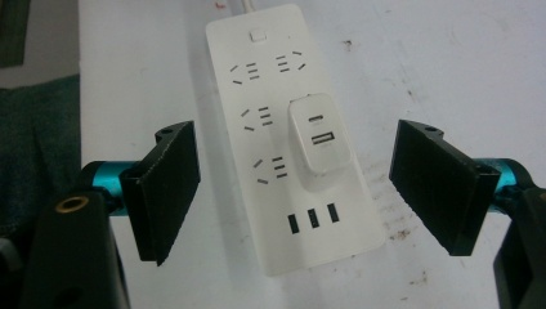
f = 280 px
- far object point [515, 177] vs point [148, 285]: point [148, 285]
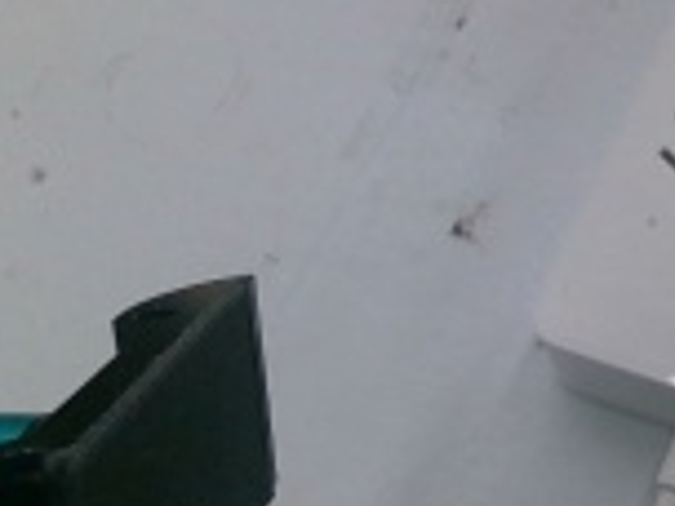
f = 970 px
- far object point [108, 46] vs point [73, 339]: point [108, 46]
